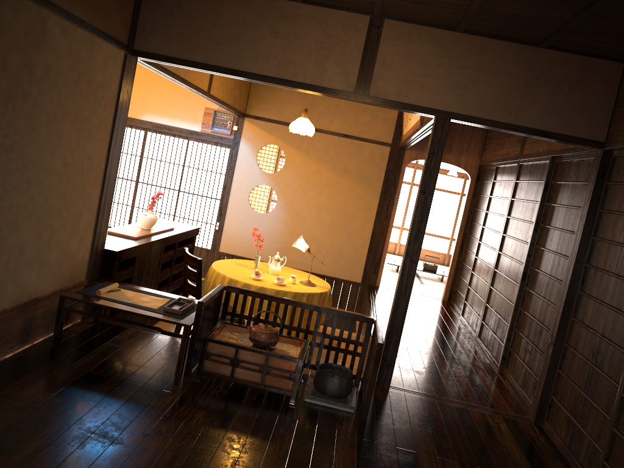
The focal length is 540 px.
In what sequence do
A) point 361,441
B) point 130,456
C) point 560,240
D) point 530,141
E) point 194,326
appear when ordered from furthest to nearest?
1. point 530,141
2. point 560,240
3. point 194,326
4. point 361,441
5. point 130,456

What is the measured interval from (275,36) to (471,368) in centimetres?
331

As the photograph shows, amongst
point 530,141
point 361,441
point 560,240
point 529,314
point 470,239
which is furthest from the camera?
point 470,239

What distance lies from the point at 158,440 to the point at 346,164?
556 cm

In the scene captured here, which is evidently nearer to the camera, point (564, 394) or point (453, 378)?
point (564, 394)

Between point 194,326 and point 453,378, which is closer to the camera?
point 194,326

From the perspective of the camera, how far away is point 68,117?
3333 mm

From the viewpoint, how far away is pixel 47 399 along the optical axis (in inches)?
111

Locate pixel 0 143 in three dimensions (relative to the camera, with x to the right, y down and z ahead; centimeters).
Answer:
(-160, -38, 277)

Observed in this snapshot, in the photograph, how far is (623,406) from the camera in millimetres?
2859

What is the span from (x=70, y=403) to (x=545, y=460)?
280cm

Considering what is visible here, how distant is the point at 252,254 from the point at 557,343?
4.90m

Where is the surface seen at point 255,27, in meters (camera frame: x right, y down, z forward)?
(-0.40, -1.36, 3.87)

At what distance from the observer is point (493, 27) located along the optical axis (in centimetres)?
352

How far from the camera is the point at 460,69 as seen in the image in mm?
3764

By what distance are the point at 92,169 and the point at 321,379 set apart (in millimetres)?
2129

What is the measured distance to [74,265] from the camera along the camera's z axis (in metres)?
3.81

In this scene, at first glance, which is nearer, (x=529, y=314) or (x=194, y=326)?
(x=194, y=326)

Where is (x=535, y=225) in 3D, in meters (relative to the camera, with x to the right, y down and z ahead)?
(1.98, 0.07, 4.79)

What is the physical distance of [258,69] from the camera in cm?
389

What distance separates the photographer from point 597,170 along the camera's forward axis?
147 inches

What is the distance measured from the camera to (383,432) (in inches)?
128

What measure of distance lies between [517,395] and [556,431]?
2.52 ft
